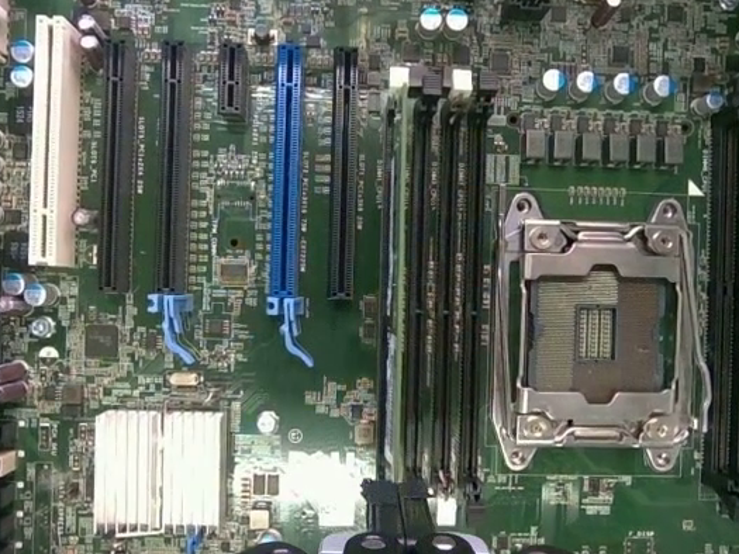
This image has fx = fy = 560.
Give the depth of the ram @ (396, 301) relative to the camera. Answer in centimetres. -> The camera is separated from the ram @ (396, 301) by 20.5 cm.
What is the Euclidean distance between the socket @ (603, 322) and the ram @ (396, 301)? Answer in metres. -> distance from the socket @ (603, 322) to the ram @ (396, 301) is roughly 0.079 m
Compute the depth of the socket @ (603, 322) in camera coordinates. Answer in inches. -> The distance from the camera to the socket @ (603, 322) is 8.2 in.
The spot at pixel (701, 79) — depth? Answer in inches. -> Seen from the camera, the spot at pixel (701, 79) lies at a depth of 8.5 in.
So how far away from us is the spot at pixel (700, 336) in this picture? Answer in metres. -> From the lens, the spot at pixel (700, 336) is about 0.212 m away.
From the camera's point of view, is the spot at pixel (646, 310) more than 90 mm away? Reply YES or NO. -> YES
